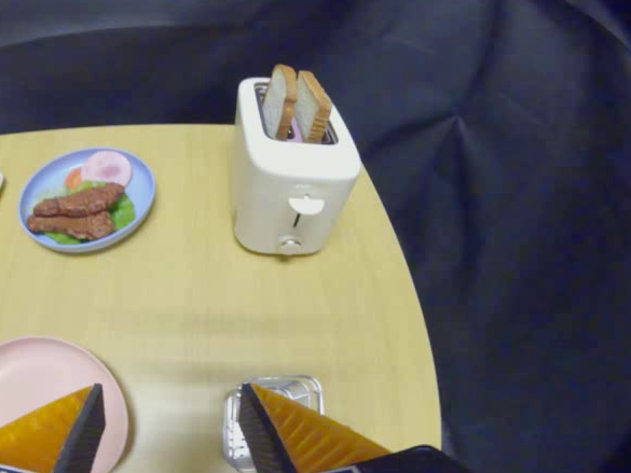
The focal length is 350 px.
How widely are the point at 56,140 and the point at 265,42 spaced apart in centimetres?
45.9

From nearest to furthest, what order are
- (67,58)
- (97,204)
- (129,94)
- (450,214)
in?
(97,204), (67,58), (129,94), (450,214)

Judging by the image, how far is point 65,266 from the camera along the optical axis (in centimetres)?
35.2

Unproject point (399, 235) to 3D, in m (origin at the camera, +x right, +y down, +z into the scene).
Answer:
(0.293, -0.005, 1.167)

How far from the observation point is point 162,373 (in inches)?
12.40

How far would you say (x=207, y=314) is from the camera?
379 millimetres

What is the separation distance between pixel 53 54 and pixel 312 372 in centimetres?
73.9

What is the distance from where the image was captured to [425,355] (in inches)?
16.80

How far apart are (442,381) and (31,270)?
1111mm

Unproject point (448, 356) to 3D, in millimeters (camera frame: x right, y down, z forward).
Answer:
(444, 395, 957)

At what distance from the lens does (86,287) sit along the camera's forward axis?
347mm

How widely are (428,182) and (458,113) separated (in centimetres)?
26.4

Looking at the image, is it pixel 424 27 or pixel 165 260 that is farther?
pixel 424 27

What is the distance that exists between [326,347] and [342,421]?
105mm

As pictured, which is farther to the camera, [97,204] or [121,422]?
[97,204]

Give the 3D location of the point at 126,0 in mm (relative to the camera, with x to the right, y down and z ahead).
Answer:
(-269, -490, 406)

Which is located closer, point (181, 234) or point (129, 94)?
point (181, 234)

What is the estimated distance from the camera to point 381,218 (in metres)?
0.575

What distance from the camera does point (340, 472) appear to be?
0.070 m

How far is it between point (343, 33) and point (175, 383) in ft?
2.466

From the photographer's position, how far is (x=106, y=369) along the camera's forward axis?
27.7 cm

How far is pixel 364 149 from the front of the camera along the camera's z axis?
88.7cm

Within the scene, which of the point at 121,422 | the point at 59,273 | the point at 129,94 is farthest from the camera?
the point at 129,94
